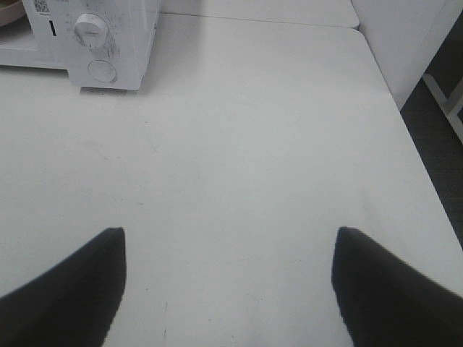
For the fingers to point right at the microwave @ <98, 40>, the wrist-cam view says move up.
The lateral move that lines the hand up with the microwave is 14.8 centimetres to the left.
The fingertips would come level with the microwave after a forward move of 35.3 centimetres.
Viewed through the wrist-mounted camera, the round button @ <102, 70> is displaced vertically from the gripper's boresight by 1.1 centimetres up.
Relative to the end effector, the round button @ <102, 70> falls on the left.
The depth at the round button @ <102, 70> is 48.1 centimetres.
